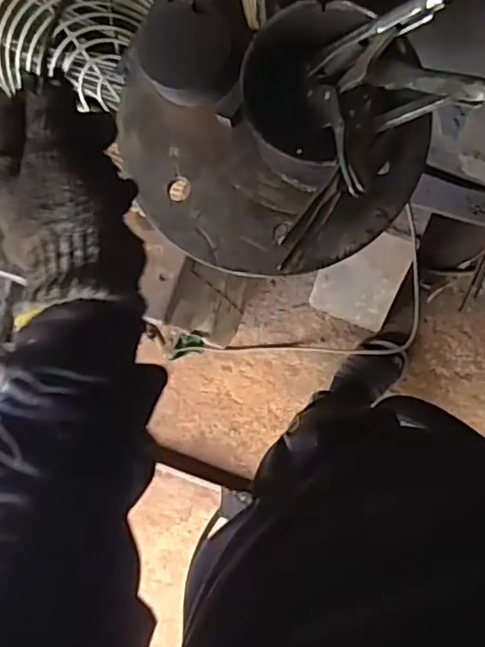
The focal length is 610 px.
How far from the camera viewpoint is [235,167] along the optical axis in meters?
0.477

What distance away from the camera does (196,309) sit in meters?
0.959

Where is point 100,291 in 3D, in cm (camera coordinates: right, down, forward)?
(-7.6, -1.8, 34.0)

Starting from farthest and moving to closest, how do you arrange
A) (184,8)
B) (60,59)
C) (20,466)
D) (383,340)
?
(383,340) > (60,59) > (184,8) > (20,466)

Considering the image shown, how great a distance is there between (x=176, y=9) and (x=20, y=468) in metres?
0.334

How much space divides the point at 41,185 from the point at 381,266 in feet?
2.726

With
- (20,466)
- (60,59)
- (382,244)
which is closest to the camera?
(20,466)

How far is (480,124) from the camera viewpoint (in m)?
0.692

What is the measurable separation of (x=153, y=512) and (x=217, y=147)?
103.3cm

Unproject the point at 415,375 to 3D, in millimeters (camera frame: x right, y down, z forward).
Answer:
(362, 108, 1262)

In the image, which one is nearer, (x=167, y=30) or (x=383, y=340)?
(x=167, y=30)

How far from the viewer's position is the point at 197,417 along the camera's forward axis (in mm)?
1336

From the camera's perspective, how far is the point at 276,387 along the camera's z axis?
132.2 cm

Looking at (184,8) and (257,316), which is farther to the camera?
(257,316)

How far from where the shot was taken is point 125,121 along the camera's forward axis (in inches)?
19.31

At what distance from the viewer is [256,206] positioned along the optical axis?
0.473 m

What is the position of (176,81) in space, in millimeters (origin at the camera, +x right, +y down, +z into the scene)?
(-50, -185, 465)

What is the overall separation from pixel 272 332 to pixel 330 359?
0.138m

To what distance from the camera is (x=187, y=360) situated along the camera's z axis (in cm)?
134.4

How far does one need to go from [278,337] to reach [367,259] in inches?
12.73

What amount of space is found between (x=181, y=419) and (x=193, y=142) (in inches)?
36.47

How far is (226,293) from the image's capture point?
1.072 metres

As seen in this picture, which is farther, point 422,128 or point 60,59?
point 60,59
